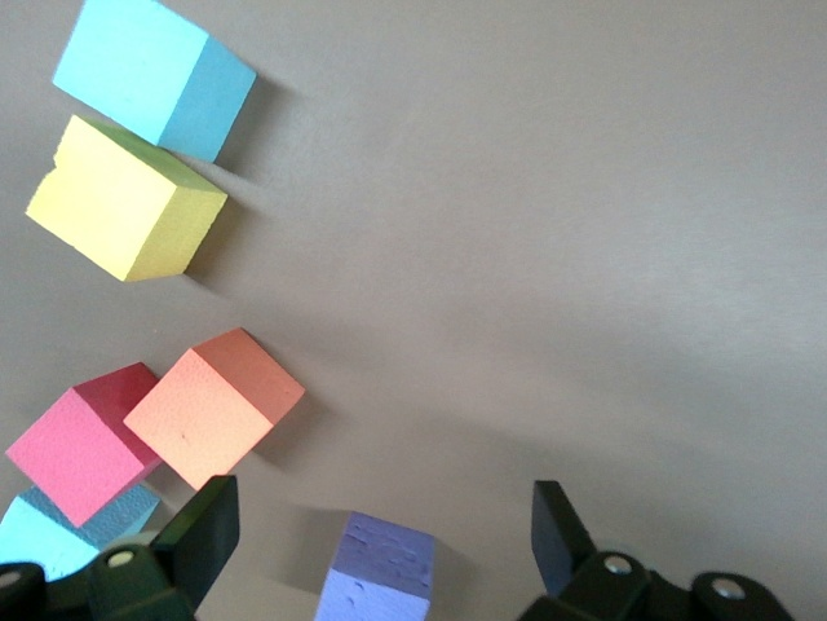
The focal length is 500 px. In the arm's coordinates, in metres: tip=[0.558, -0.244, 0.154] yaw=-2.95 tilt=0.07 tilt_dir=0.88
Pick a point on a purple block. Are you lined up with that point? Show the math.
Purple block: pixel (379, 568)
Spot straight below the gripper: (414, 381)
Offset right in the image ~ -0.021 m
Offset up in the image ~ -0.101 m
Image right, in the arm's axes = (cos(yaw), sin(yaw)) = (cos(-2.95), sin(-2.95)) = (-0.982, -0.190)
Image up, in the arm's axes = (-sin(yaw), cos(yaw)) = (0.190, -0.982)
Move = offset right * image right + offset up * image up = -0.021 * (-0.982, -0.190) + (-0.101) * (0.190, -0.982) = (0.001, 0.103) m
Goal = tip + move = (0.558, -0.244) + (0.001, 0.103) = (0.559, -0.141) m
Length of the move = sqrt(0.001**2 + 0.103**2) = 0.103 m
Lined up (within 0.02 m)? 0.103 >= 0.02, so no
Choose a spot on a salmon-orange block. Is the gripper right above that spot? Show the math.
Salmon-orange block: pixel (213, 404)
Spot straight below the gripper: (414, 381)
Offset right in the image ~ -0.103 m
Offset up in the image ~ 0.005 m, after correcting for the viewing angle (in raw pixels, the point is below the landing spot)
Image right, in the arm's axes = (cos(yaw), sin(yaw)) = (cos(-2.95), sin(-2.95)) = (-0.982, -0.190)
Image up, in the arm's axes = (-sin(yaw), cos(yaw)) = (0.190, -0.982)
Move = offset right * image right + offset up * image up = -0.103 * (-0.982, -0.190) + 0.005 * (0.190, -0.982) = (0.102, 0.015) m
Goal = tip + move = (0.558, -0.244) + (0.102, 0.015) = (0.660, -0.229) m
Length of the move = sqrt(0.102**2 + 0.015**2) = 0.103 m
Lined up (within 0.02 m)? 0.103 >= 0.02, so no
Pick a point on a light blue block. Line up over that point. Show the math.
Light blue block: pixel (157, 70)
Spot straight below the gripper: (414, 381)
Offset right in the image ~ -0.116 m
Offset up in the image ~ 0.172 m
Image right, in the arm's axes = (cos(yaw), sin(yaw)) = (cos(-2.95), sin(-2.95)) = (-0.982, -0.190)
Image up, in the arm's axes = (-sin(yaw), cos(yaw)) = (0.190, -0.982)
Move = offset right * image right + offset up * image up = -0.116 * (-0.982, -0.190) + 0.172 * (0.190, -0.982) = (0.147, -0.147) m
Goal = tip + move = (0.558, -0.244) + (0.147, -0.147) = (0.705, -0.391) m
Length of the move = sqrt(0.147**2 + (-0.147)**2) = 0.208 m
Lined up already (within 0.02 m)? 0.208 >= 0.02, so no
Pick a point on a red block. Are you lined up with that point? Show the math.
Red block: pixel (78, 445)
Spot straight below the gripper: (414, 381)
Offset right in the image ~ -0.185 m
Offset up in the image ~ -0.020 m
Image right, in the arm's axes = (cos(yaw), sin(yaw)) = (cos(-2.95), sin(-2.95)) = (-0.982, -0.190)
Image up, in the arm's axes = (-sin(yaw), cos(yaw)) = (0.190, -0.982)
Move = offset right * image right + offset up * image up = -0.185 * (-0.982, -0.190) + (-0.020) * (0.190, -0.982) = (0.178, 0.055) m
Goal = tip + move = (0.558, -0.244) + (0.178, 0.055) = (0.736, -0.189) m
Length of the move = sqrt(0.178**2 + 0.055**2) = 0.186 m
Lined up (within 0.02 m)? 0.186 >= 0.02, so no
